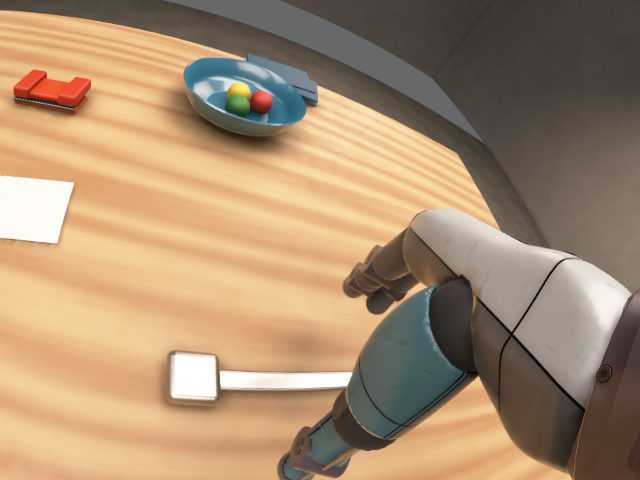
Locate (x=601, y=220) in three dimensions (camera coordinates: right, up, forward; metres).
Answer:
(3.229, 0.224, 2.747)

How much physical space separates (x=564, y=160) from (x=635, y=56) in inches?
73.31

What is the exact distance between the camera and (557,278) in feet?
0.211

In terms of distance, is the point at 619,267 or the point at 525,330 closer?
the point at 525,330

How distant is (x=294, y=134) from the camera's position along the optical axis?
46.7 cm

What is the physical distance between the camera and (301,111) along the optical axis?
434 mm

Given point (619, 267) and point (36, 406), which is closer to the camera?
point (36, 406)

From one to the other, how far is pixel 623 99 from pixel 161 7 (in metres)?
5.303

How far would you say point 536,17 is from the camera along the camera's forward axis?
143.90 inches

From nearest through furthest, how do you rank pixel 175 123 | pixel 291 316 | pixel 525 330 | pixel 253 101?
pixel 525 330
pixel 291 316
pixel 175 123
pixel 253 101

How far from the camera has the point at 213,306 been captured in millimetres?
252

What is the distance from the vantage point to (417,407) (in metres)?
0.093

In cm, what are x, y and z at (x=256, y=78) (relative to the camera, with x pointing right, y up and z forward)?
(-10.1, 25.6, 46.7)

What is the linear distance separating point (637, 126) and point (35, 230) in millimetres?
4654

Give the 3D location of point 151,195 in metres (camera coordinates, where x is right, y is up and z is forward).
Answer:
(-0.163, 0.043, 0.283)

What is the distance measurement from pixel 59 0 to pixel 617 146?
6.083m

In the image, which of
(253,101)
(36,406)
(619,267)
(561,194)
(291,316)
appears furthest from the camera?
(561,194)

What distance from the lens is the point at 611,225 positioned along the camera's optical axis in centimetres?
262.0

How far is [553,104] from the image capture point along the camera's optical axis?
3.461 meters

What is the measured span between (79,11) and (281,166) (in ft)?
9.922

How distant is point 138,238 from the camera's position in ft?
0.825

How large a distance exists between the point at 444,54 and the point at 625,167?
4.381m

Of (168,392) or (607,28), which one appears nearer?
(168,392)
